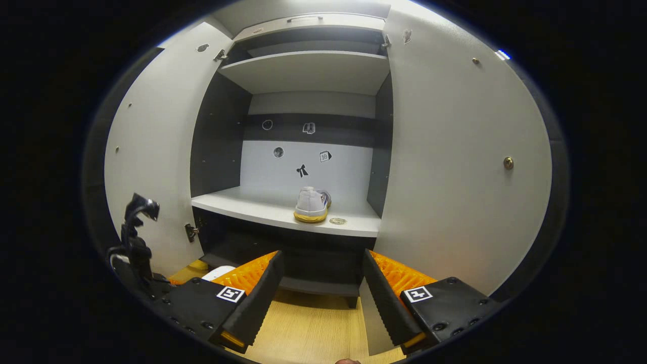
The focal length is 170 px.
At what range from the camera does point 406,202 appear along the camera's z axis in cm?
19.4

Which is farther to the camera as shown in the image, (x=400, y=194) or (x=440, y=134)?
(x=400, y=194)

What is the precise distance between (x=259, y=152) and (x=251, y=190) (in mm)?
157

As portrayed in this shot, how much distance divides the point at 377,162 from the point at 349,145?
0.434 ft

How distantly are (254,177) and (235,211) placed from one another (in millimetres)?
286

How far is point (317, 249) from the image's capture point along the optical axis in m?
0.494

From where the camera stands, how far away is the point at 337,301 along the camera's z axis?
1.192 ft

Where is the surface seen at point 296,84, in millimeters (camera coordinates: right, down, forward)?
(-96, -401, 450)

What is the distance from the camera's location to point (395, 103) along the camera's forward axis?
9.54 inches

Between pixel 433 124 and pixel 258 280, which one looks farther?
pixel 433 124

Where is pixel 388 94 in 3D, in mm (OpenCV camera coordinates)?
(166, -270, 331)

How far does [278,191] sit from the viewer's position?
1.869ft

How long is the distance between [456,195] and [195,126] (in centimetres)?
50.6

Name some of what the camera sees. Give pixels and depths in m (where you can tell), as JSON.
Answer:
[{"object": "higher shelf", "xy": [308, 71], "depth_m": 0.361}, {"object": "small knob", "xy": [508, 163]}]

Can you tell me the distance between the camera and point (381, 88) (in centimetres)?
40.0

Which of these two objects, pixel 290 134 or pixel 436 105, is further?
pixel 290 134

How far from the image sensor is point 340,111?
50.9 centimetres

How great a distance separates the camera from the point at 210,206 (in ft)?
1.023
